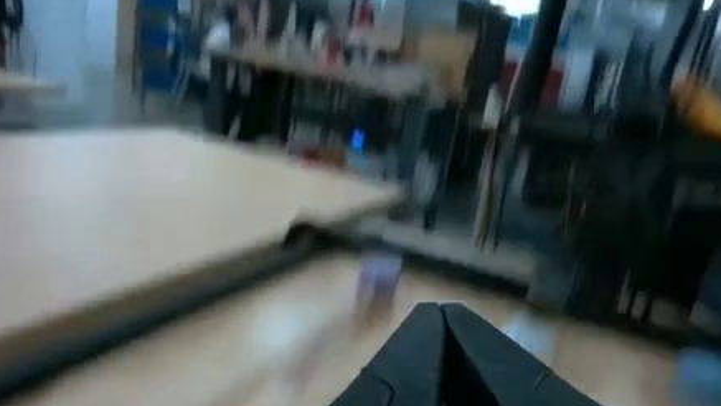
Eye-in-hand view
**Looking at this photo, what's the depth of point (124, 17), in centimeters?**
481.9 centimeters.

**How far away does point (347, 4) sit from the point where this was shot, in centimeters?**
312.6 centimeters.

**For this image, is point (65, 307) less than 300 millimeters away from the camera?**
no

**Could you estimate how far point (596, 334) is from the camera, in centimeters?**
Estimated at 63.2 centimeters.

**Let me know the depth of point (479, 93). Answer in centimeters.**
Point (479, 93) sits about 304.5 centimeters away.

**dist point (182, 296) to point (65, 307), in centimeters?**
Best guess: 10.0 centimeters.

